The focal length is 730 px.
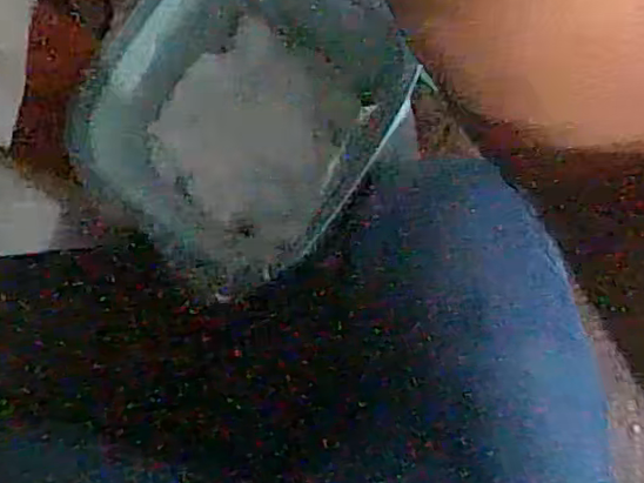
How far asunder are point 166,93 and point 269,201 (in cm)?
13.0

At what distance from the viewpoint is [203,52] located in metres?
0.619

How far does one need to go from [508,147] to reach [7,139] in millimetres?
348

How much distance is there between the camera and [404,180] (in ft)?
1.596

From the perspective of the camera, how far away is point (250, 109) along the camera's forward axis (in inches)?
24.57

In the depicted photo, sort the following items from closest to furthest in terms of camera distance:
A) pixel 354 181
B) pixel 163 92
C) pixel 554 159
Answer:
pixel 554 159, pixel 354 181, pixel 163 92

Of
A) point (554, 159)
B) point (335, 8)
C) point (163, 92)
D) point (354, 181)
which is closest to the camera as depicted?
point (554, 159)

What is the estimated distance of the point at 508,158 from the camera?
0.418 meters

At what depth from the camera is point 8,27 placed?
0.507 m

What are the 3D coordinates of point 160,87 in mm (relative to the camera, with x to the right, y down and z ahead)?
(-140, -134, 631)

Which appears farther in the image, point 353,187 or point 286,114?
point 286,114

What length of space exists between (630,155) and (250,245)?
37.0 cm

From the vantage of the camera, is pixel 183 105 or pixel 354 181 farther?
pixel 183 105

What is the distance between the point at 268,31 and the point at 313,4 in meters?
0.046

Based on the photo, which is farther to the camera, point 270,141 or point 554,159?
point 270,141

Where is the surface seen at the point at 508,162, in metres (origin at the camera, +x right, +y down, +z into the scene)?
(0.108, -0.046, 0.417)

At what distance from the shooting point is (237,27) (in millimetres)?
607

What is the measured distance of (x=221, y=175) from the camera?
63.9 centimetres

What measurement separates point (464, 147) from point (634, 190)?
0.138 meters

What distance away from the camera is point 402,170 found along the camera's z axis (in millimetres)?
487

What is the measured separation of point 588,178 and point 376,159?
0.172m

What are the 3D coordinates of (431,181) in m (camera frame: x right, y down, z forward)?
(0.072, -0.039, 0.471)

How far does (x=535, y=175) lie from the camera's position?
39.8 cm
